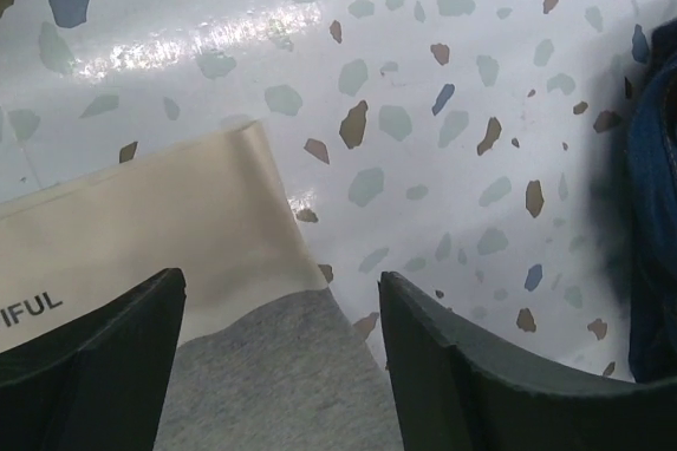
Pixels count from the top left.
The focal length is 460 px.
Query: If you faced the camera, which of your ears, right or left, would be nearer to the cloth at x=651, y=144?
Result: left
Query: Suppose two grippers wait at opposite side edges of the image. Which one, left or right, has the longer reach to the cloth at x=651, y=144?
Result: left
